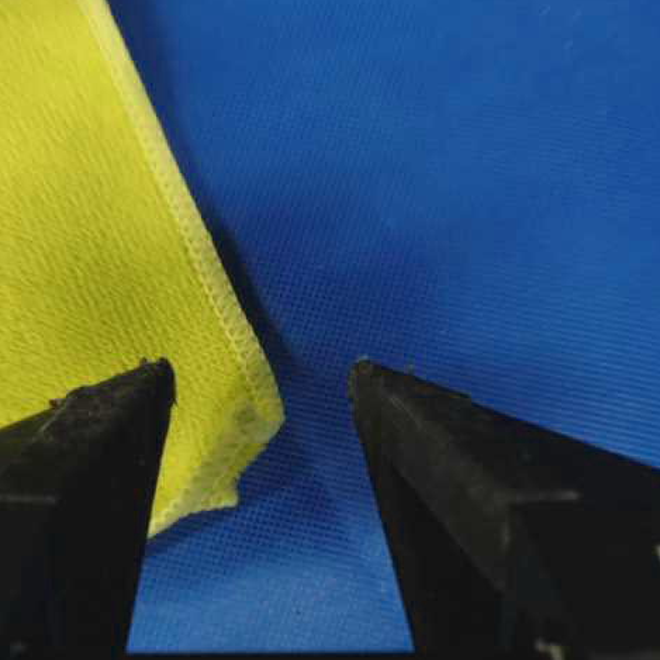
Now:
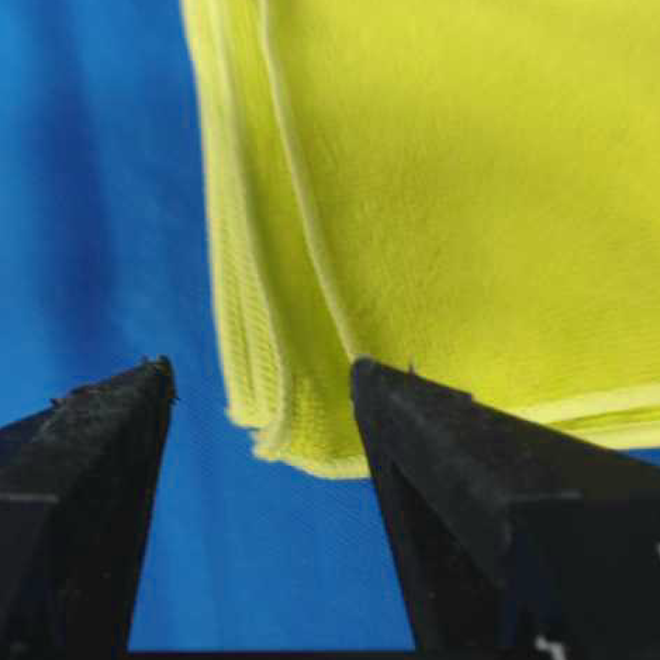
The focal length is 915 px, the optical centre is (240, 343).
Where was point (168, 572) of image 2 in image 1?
out of view
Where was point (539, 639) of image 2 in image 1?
on the gripper
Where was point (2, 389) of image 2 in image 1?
out of view
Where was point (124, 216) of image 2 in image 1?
out of view
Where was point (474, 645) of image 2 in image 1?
on the gripper
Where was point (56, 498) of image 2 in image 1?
on the gripper
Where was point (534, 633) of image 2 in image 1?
on the gripper
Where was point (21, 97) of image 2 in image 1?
out of view
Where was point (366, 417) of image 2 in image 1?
on the gripper
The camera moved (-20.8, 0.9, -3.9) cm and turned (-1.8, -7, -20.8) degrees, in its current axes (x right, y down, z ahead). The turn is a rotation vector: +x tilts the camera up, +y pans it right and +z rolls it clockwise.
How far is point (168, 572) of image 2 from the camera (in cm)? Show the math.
Match in image 1: out of view, so can't triangulate
Depth ≈ 25.9 cm
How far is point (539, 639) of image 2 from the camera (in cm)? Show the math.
Match in image 1: it moves with the camera, so can't triangulate
Depth ≈ 8.1 cm
